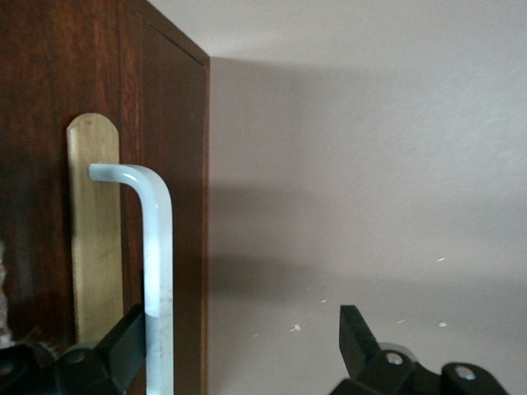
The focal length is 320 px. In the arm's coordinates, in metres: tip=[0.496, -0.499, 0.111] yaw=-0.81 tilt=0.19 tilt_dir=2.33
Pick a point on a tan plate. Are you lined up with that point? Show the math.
Tan plate: pixel (95, 239)
Spot straight below the gripper: (280, 259)
Gap right in the picture: about -0.058 m
Gap up in the picture: about 0.049 m
Picture right, in the arm's axes = (cos(yaw), sin(yaw)) = (cos(-0.81), sin(-0.81)) = (0.689, -0.724)
Picture up, in the arm's axes = (-sin(yaw), cos(yaw)) = (0.724, 0.689)
Move = gap right * picture right + gap up * picture up = -0.058 * (0.689, -0.724) + 0.049 * (0.724, 0.689) = (-0.004, 0.076) m
Goal = tip + move = (0.496, -0.499) + (-0.004, 0.076) = (0.492, -0.423) m
Length of the move = sqrt((-0.004)^2 + 0.076^2) = 0.076 m
Lined up (within 0.02 m)? 0.076 >= 0.02, so no
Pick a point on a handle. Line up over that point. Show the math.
Handle: pixel (157, 263)
Spot straight below the gripper: (280, 259)
Gap right in the picture: about -0.024 m
Gap up in the picture: about 0.042 m
Picture right, in the arm's axes = (cos(yaw), sin(yaw)) = (cos(-0.81), sin(-0.81)) = (0.689, -0.724)
Picture up, in the arm's axes = (-sin(yaw), cos(yaw)) = (0.724, 0.689)
Move = gap right * picture right + gap up * picture up = -0.024 * (0.689, -0.724) + 0.042 * (0.724, 0.689) = (0.014, 0.046) m
Goal = tip + move = (0.496, -0.499) + (0.014, 0.046) = (0.510, -0.453) m
Length of the move = sqrt(0.014^2 + 0.046^2) = 0.048 m
Lined up already (within 0.02 m)? 0.048 >= 0.02, so no
